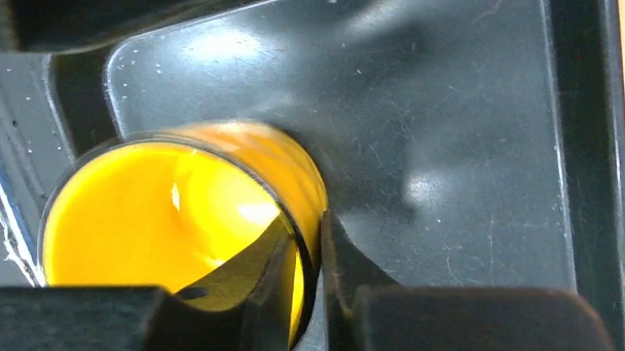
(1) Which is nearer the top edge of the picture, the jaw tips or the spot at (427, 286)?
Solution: the jaw tips
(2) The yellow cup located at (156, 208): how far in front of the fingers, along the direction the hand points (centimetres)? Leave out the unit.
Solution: 2.0
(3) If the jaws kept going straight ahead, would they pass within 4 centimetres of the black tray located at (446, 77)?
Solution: no
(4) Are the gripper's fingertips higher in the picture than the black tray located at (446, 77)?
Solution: no
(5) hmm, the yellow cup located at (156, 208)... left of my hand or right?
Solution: left
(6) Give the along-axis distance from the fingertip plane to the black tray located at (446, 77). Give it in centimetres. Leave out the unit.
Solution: 6.5
